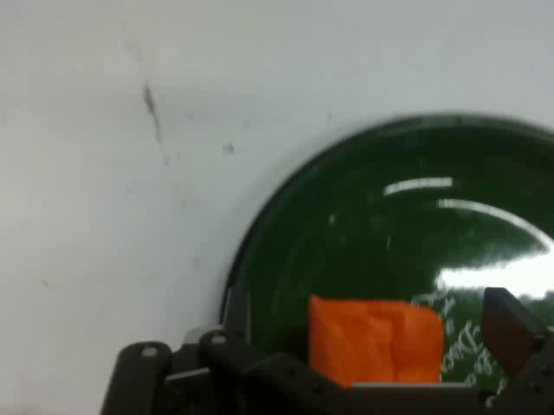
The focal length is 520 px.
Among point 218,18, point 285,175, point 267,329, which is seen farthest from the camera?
point 218,18

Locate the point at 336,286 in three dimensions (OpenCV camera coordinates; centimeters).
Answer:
(3.1, 4.2, 27.3)

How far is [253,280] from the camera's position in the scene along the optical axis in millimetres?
256

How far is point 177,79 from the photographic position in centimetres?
33.0

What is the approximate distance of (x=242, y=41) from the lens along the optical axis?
336 millimetres

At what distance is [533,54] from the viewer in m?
0.32

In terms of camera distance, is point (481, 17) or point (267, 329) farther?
point (481, 17)

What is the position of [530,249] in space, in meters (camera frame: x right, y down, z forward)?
(0.131, 0.022, 0.275)

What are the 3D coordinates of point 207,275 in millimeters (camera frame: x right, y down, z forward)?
(-38, 37, 284)

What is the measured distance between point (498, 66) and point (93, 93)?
0.25 m

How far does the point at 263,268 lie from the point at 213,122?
105 millimetres

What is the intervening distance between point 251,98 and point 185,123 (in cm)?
4.3

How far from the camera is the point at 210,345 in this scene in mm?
127

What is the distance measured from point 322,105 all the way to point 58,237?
0.562 feet

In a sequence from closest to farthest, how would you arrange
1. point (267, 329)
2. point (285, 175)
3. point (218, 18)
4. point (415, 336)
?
point (415, 336) < point (267, 329) < point (285, 175) < point (218, 18)

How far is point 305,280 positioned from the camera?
0.27m

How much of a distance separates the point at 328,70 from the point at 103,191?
0.505 ft

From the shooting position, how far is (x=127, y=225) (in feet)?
0.98

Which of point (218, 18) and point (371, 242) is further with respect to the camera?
point (218, 18)

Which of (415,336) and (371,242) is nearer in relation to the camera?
(415,336)

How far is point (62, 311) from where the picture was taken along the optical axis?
0.28 meters

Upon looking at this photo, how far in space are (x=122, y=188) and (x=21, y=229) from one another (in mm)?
61

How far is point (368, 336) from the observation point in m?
0.21
